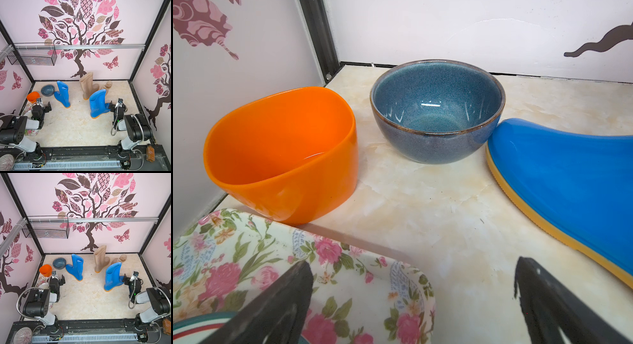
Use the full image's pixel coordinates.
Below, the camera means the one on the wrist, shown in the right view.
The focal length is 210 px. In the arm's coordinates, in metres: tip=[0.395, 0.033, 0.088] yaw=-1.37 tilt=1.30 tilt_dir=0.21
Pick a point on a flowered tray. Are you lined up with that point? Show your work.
Flowered tray: pixel (234, 267)
Spot straight below the gripper: (412, 318)
Gap right in the image ≈ -0.143 m
Gap up in the image ≈ 0.032 m
Image right, in the arm's axes = (cos(yaw), sin(yaw)) = (cos(-1.37), sin(-1.37)) = (0.199, -0.980)
Image up, in the arm's axes = (-sin(yaw), cos(yaw)) = (0.980, 0.199)
Move = gap right · image right + gap up · image up = -0.143 · (0.199, -0.980) + 0.032 · (0.980, 0.199) = (0.003, 0.147) m
New position = tip + move = (0.395, 0.033) + (0.003, 0.147) = (0.398, 0.180) m
Distance to move = √(0.003² + 0.147²) = 0.147 m
Lined up (within 0.02 m)? 0.147 ≥ 0.02, so no
